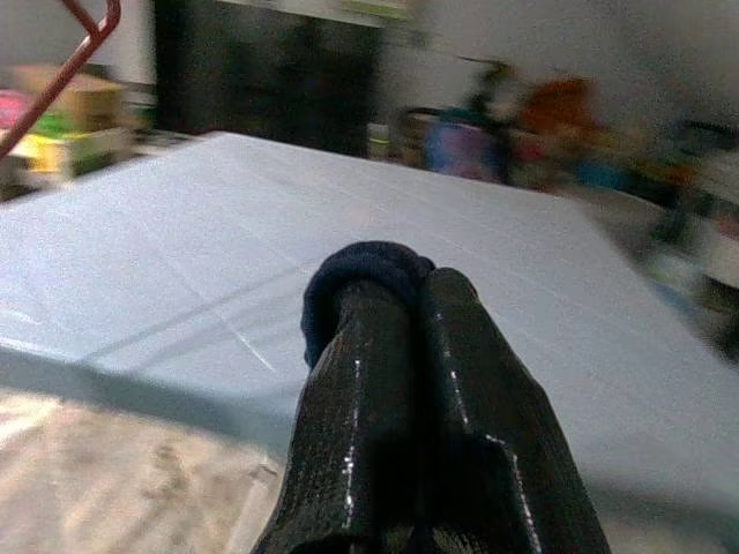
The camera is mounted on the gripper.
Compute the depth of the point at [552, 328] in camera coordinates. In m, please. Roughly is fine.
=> Somewhere near 0.42m.
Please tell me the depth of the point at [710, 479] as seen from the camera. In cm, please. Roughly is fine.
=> Roughly 29cm from the viewpoint.
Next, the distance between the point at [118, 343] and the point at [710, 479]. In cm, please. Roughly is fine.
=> I get 39cm.
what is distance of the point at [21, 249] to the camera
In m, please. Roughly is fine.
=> The point at [21, 249] sits about 0.42m away.
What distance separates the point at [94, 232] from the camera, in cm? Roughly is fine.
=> Approximately 47cm.
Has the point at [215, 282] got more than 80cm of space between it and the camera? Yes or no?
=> no
